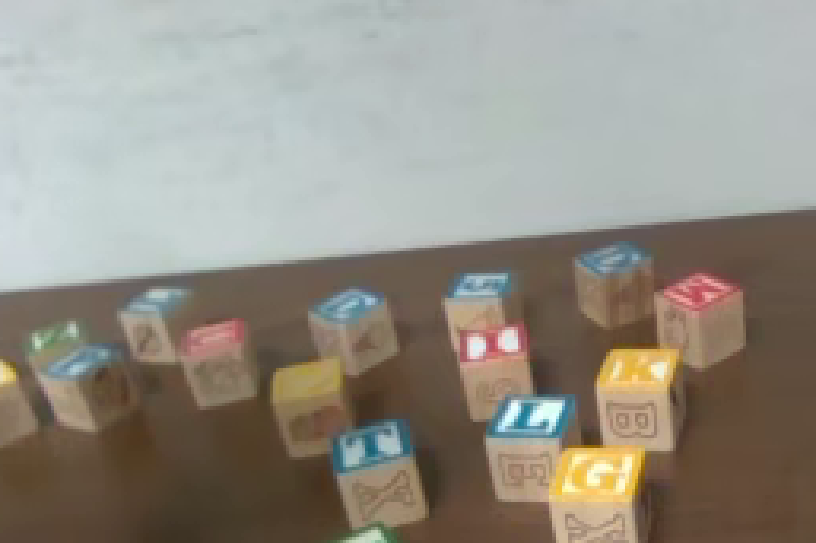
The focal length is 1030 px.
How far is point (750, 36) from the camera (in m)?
0.55
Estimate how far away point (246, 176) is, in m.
0.62
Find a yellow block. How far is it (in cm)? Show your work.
Position in the image: (601, 471)
Edges: (554, 474), (642, 474)
Apparent span = 642 - 554 = 88 px
Real span ≈ 3.1 cm
Distance from the camera = focal length × real span / apparent span = 1030 × 3.1 / 88 = 36.3 cm
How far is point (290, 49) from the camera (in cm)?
57.4
